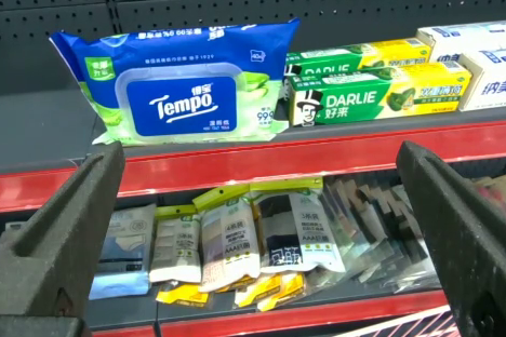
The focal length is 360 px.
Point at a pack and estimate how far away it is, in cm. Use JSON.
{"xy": [181, 85], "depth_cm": 32.5}
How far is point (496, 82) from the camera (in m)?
0.386
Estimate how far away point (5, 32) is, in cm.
53.2
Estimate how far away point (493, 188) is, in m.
0.827
